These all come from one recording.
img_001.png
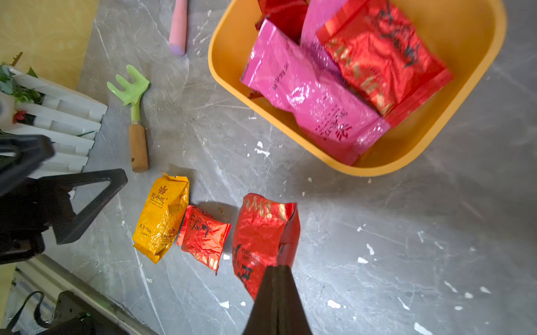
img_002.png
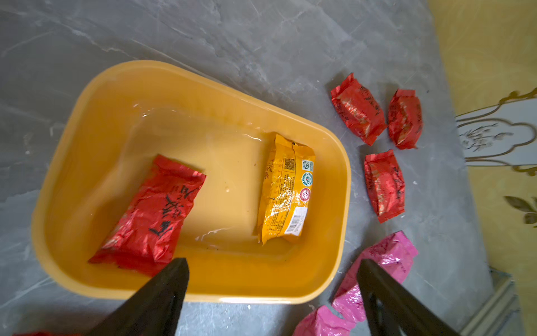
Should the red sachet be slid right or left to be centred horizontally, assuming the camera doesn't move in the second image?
right

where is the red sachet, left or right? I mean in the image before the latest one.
right

